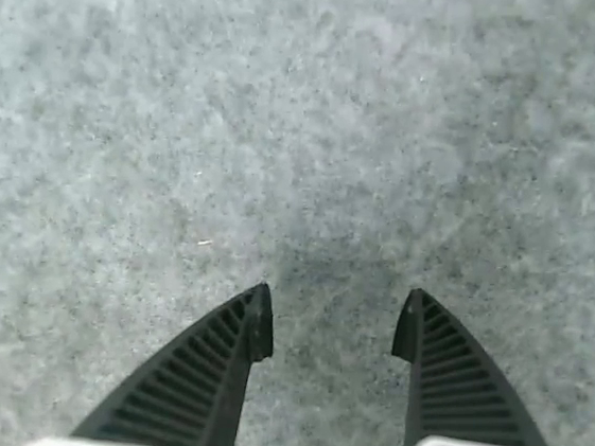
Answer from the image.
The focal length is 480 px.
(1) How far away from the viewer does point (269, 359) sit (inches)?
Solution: 5.5 in
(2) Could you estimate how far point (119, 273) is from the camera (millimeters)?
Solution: 145 mm
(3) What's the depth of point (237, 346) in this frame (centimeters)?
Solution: 10.6 cm
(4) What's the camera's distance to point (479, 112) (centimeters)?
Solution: 14.3 cm
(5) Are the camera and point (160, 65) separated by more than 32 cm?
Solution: no
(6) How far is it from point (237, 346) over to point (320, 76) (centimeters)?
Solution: 8.6 cm
